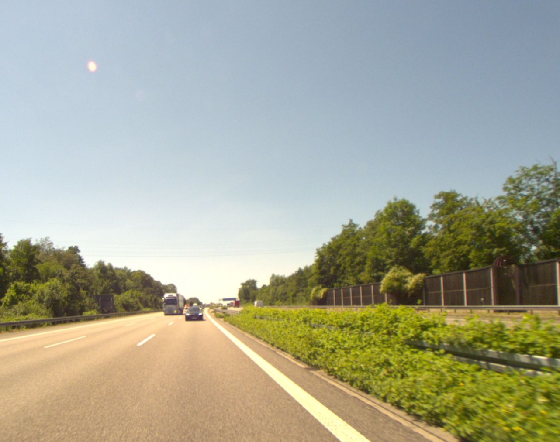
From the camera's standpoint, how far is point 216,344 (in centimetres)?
1566

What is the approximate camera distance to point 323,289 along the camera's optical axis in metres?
80.8

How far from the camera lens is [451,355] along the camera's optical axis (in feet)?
22.6

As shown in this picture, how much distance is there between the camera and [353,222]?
2892 inches

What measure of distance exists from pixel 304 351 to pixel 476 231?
104 ft

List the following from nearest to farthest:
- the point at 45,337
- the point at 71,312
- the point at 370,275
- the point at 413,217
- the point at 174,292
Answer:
the point at 45,337 → the point at 71,312 → the point at 413,217 → the point at 370,275 → the point at 174,292

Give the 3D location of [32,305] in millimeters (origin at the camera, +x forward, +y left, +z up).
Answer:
(35751, 25336, -8151)

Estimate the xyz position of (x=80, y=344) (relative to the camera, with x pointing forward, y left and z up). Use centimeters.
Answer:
(1554, 880, -528)

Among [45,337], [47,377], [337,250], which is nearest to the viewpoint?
[47,377]

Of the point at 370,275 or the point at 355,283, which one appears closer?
the point at 370,275

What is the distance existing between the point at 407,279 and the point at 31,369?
4528cm

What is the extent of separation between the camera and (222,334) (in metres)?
21.1

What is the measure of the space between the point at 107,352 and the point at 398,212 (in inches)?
1884

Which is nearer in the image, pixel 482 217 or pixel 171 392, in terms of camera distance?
pixel 171 392

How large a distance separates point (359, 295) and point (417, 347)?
2237 inches

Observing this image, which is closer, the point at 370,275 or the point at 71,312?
the point at 71,312

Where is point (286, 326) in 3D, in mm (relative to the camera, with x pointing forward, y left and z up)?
(16751, -207, -4446)

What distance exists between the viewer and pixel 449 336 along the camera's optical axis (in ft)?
26.5

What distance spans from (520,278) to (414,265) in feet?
71.8

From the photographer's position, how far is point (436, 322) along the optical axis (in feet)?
27.2

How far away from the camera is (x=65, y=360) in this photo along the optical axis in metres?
10.8

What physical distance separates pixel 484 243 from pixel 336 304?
36.9 metres

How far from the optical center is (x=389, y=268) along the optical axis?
194 feet
